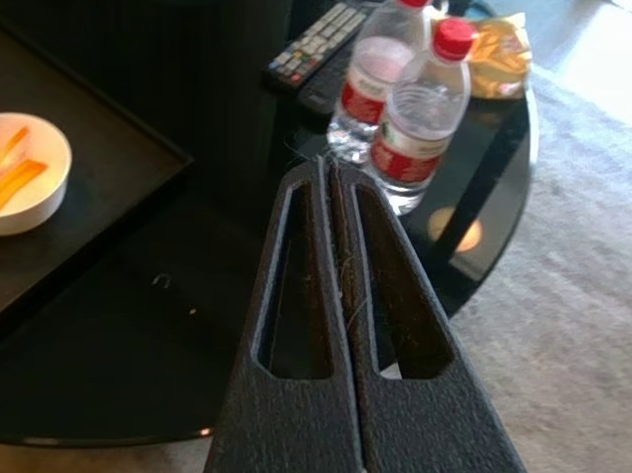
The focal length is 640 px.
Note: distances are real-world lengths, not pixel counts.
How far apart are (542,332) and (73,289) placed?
0.840 meters

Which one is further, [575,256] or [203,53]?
[575,256]

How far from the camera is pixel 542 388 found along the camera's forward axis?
3.482 feet

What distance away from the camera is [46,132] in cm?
57.6

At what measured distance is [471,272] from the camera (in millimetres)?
614

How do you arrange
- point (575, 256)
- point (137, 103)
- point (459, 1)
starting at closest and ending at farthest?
1. point (137, 103)
2. point (459, 1)
3. point (575, 256)

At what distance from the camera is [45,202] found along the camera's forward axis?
538 millimetres

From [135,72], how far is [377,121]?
0.938ft

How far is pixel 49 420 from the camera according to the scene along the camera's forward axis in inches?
18.60

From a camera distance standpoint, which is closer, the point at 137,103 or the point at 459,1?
the point at 137,103

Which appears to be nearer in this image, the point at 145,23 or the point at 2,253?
the point at 2,253

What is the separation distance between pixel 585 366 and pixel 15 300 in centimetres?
92.4

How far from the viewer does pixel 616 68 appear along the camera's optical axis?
1596 millimetres

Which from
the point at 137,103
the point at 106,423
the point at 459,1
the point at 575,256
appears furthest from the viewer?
the point at 575,256

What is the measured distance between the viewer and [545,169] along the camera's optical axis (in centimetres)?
135.0

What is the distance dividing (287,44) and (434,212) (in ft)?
0.949

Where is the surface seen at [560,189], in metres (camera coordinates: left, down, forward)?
(-0.497, -0.098, 1.325)

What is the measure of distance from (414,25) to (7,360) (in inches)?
17.20

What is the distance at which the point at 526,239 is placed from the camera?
123.0cm

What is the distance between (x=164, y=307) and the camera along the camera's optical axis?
54.2 centimetres

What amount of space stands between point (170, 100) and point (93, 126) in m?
0.090

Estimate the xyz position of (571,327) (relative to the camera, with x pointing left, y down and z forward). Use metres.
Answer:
(-0.441, 0.156, 1.137)

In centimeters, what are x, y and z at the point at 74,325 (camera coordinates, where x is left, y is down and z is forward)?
(20.0, 7.3, 51.9)
